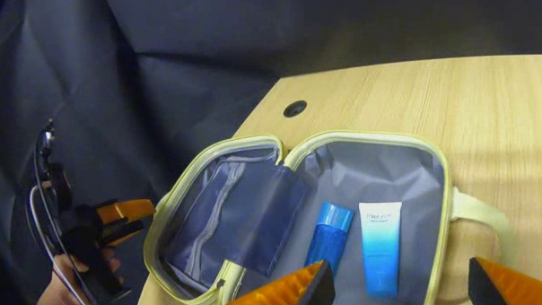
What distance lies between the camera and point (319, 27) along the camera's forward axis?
0.48 metres

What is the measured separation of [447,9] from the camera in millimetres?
325

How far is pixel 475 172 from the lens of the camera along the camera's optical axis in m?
0.27

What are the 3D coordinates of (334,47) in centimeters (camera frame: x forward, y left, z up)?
(51.6, -11.0, 23.2)

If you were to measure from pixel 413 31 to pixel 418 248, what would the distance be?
39.1 cm

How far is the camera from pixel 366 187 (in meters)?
0.35

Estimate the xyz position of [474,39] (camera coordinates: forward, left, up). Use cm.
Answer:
(35.0, -31.6, 21.9)

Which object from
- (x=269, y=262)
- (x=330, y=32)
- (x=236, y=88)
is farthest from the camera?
(x=236, y=88)

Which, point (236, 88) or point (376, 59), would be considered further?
point (236, 88)

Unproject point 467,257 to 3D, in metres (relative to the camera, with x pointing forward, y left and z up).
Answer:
(0.221, -0.184, -0.126)

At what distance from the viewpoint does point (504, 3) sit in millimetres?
256

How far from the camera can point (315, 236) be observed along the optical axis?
32.3cm

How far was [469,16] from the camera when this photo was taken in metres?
0.31

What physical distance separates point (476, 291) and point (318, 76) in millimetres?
594

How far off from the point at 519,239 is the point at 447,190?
0.11m

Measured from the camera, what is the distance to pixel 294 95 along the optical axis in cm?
62.2

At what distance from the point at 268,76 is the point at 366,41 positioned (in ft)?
0.91

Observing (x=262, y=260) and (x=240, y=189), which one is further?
(x=240, y=189)

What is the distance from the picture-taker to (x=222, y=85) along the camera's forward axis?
0.73 m

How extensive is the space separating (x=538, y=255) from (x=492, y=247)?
0.173ft

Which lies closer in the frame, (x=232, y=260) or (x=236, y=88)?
(x=232, y=260)

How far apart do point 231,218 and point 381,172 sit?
0.21m

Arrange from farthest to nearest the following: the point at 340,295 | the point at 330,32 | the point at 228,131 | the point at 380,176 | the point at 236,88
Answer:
the point at 228,131, the point at 236,88, the point at 330,32, the point at 380,176, the point at 340,295
